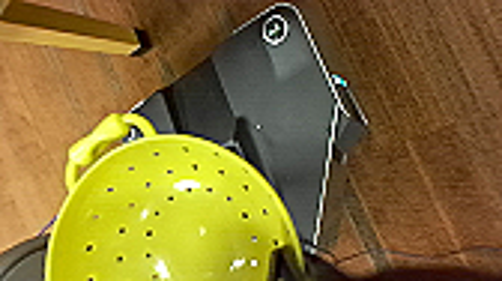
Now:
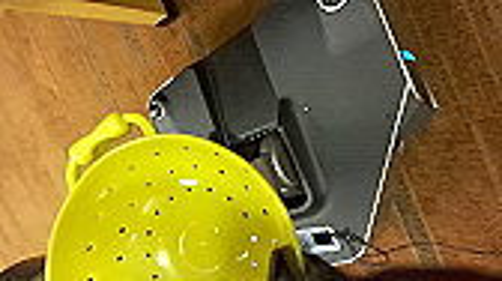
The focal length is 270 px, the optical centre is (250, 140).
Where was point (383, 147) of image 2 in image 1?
[322, 159]
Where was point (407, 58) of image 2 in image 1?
[337, 82]
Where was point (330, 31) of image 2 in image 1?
[275, 60]
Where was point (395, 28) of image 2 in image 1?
[327, 58]
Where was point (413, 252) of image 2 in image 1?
[369, 260]
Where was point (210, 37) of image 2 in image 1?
[180, 66]
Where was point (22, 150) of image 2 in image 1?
out of view
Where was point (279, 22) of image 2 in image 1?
[234, 53]
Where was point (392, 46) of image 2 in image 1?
[324, 72]
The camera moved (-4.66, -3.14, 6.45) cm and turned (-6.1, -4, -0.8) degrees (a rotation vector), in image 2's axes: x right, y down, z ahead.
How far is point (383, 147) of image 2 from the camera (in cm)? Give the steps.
Match in image 1: (322, 159)
Lens distortion: small
Corrected for the turn = (322, 159) rotated by (6.1, 4, 0.8) degrees = (342, 131)
Shift in x = 342 - 383 = -41 px
Pixels from centre = 342 - 250 = 92 px
Depth = (focal length * move right - pixels from centre * move ahead) / shift = (270 * (-4.66) - 92 * 6.45) / (-41) = (-1258.2 - 593.4) / (-41) = -1851.6 / (-41) = 45.2 cm
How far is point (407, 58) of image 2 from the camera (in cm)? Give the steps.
Match in image 1: (337, 82)
Lens distortion: small
Corrected for the turn = (337, 82) rotated by (6.1, 4, 0.8) degrees = (362, 51)
Shift in x = 362 - 407 = -45 px
Pixels from centre = 362 - 250 = 112 px
Depth = (focal length * move right - pixels from centre * move ahead) / shift = (270 * (-4.66) - 112 * 6.45) / (-45) = (-1258.2 - 722.4) / (-45) = -1980.6 / (-45) = 44.0 cm
